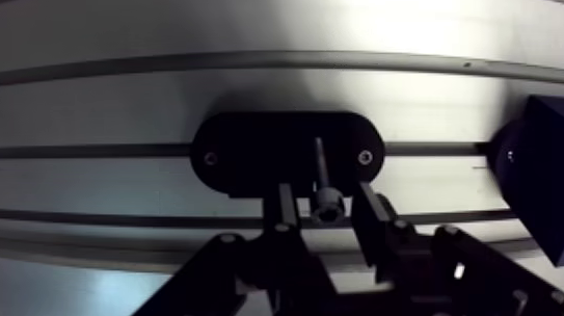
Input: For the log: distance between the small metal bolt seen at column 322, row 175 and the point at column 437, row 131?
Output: 3.1 inches
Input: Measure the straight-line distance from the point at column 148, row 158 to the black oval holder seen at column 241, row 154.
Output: 2.2 inches
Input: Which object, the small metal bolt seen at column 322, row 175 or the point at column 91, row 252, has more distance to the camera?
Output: the point at column 91, row 252
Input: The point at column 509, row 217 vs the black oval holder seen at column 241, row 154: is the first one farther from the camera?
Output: yes
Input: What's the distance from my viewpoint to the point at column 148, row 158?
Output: 8.6 inches
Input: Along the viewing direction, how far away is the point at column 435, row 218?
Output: 9.5 inches
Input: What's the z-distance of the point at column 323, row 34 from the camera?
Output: 7.5 inches
